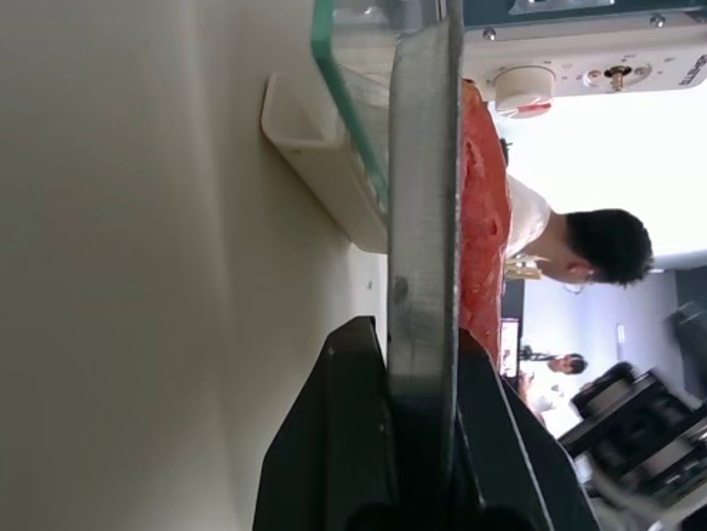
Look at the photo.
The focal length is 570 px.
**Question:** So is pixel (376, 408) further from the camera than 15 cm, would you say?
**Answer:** Nope.

